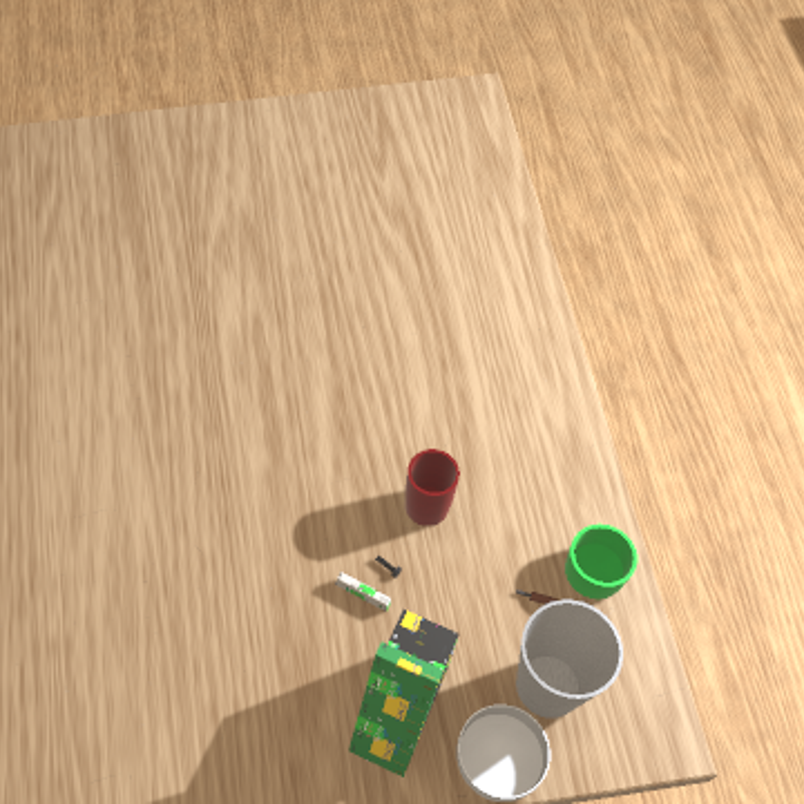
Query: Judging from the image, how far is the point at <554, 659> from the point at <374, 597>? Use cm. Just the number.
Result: 17.4
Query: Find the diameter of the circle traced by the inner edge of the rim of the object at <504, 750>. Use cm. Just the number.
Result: 7.6
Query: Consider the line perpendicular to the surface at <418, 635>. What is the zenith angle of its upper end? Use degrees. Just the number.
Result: 0
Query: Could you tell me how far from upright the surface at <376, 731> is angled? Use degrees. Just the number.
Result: 16
